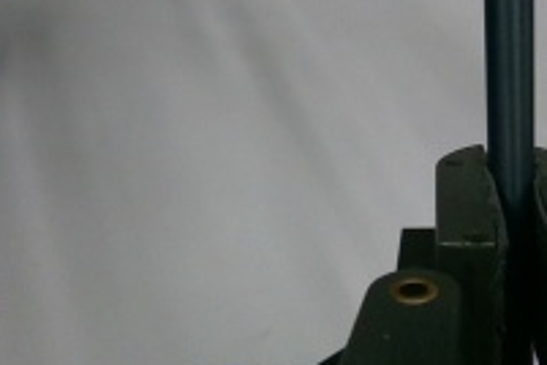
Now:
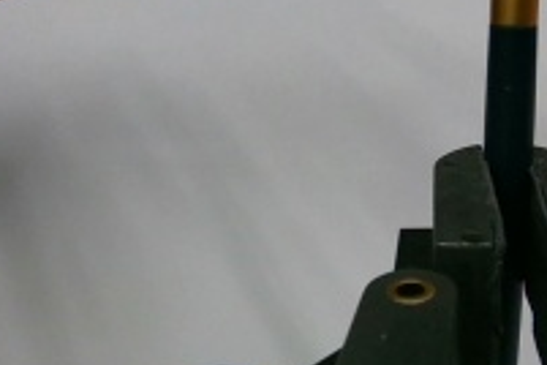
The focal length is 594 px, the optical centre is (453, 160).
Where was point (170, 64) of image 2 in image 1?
out of view
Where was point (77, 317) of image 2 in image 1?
[113, 188]
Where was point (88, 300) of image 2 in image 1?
[125, 172]
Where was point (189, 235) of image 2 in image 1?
[236, 118]
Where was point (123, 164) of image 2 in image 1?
[170, 32]
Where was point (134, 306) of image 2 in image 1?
[174, 185]
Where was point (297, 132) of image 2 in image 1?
[360, 24]
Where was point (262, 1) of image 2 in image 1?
out of view
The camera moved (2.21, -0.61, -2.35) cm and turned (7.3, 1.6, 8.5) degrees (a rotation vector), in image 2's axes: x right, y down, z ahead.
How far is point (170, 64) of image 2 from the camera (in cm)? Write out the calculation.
Same point in image 1: out of view, so can't triangulate
Depth ≈ 34.2 cm
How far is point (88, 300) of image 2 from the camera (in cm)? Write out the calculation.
Same point in image 1: (125, 172)
Lens distortion: small
Corrected for the turn = (125, 172) rotated by (-7.3, -1.6, -8.5) degrees = (109, 300)
Parallax in x = 109 − 88 = 21 px
Pixels from centre = 109 − 453 = -344 px
Depth = (focal length × move right − pixels from centre × move ahead) ÷ parallax = (594 × 2.21 − (-344) × (-2.35)) ÷ 21 = (1312.74 − 808.4) ÷ 21 = 504.34 ÷ 21 = 24.0 cm
